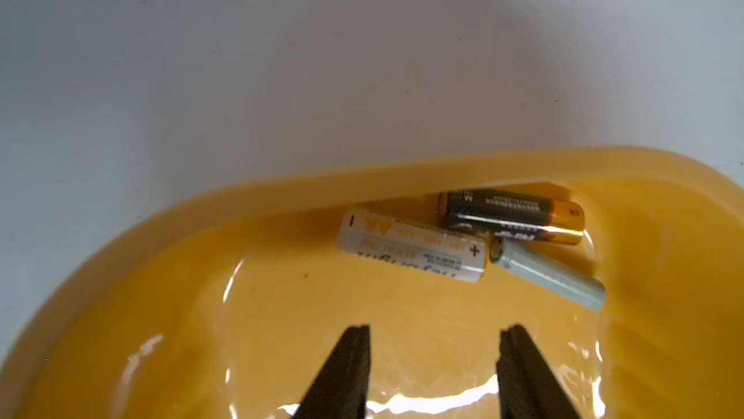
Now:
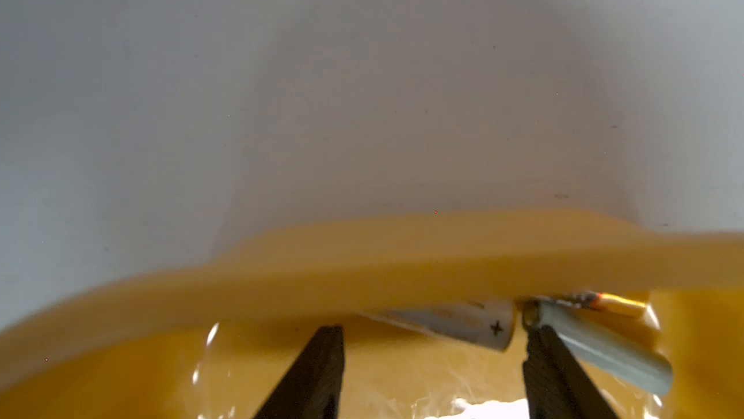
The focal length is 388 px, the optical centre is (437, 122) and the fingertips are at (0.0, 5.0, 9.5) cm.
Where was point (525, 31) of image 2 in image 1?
[483, 28]
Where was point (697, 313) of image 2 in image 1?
[619, 230]
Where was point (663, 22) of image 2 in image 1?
[590, 18]
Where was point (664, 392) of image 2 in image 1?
[599, 307]
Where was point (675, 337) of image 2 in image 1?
[606, 260]
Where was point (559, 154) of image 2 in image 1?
[514, 126]
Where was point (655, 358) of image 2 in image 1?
[592, 281]
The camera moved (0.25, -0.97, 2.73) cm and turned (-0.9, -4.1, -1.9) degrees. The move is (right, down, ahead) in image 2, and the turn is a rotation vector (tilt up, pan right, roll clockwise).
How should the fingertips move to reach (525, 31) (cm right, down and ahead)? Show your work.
Match in image 1: (483, 28)
Lens distortion: small, but non-square pixels can throw off triangulation
Estimated depth ≈ 11.0 cm
Right of the camera ≈ 2.5 cm
Down from the camera ≈ -2.4 cm
From the fingertips = (right, down, depth) − fingertips = (2.5, -2.4, 11.0) − (0.0, 5.0, 9.5) = (2.5, -7.4, 1.5) cm
Would closing now pinch that exact spot? no
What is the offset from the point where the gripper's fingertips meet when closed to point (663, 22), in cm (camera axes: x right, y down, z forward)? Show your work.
Match in image 1: (590, 18)
Lens distortion: small
Corrected for the turn = (590, 18) rotated by (0.9, 4.1, 1.9) degrees = (627, 14)
Shift in x = 627 − 663 = -36 px
Pixels from centre = 627 − 437 = 190 px
Depth = (focal length × move right − pixels from centre × move ahead) / shift = (388 × 0.25 − 190 × 2.73) / (-36) = (97 − 518.7) / (-36) = -421.7 / (-36) = 11.7 cm
Right of the camera ≈ 6.8 cm
Down from the camera ≈ -2.8 cm
From the fingertips = (right, down, depth) − fingertips = (6.8, -2.8, 11.7) − (0.0, 5.0, 9.5) = (6.8, -7.8, 2.2) cm
Would closing now pinch that exact spot? no
